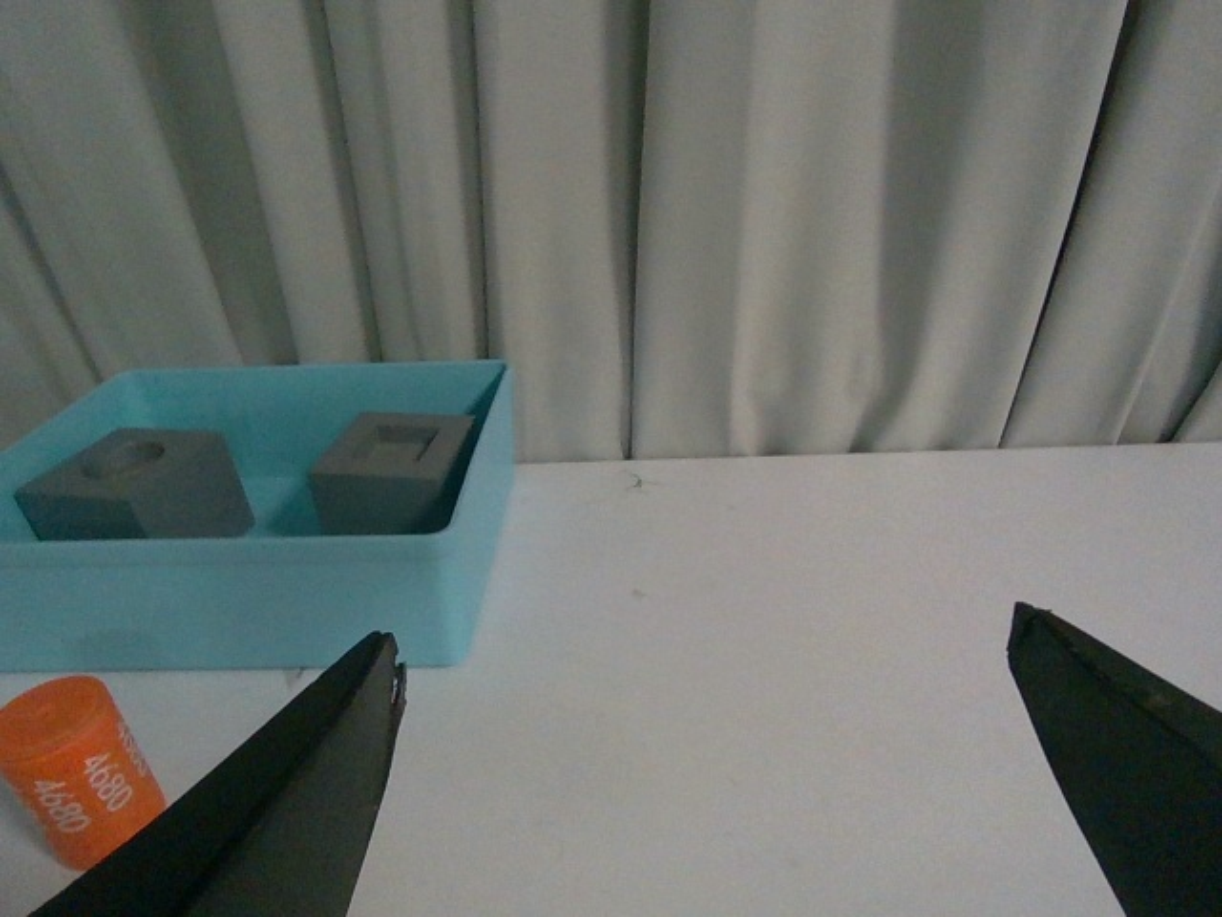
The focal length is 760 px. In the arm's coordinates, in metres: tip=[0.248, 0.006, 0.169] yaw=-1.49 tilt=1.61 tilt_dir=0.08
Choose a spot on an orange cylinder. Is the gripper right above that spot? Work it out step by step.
Orange cylinder: pixel (73, 765)
Where the gripper would land: below the image
Error right in the image ≈ -0.243 m
Error up in the image ≈ 0.146 m
Image right, in the arm's axes = (cos(yaw), sin(yaw)) = (cos(-1.49), sin(-1.49)) = (0.081, -0.997)
Image up, in the arm's axes = (-sin(yaw), cos(yaw)) = (0.997, 0.081)
Move = error right × image right + error up × image up = -0.243 × (0.081, -0.997) + 0.146 × (0.997, 0.081) = (0.126, 0.254) m
Target = tip + move = (0.248, 0.006) + (0.126, 0.254) = (0.374, 0.260) m
Length of the move = √(0.126² + 0.254²) = 0.284 m
Lined up (within 0.02 m)? 0.284 ≥ 0.02, so no
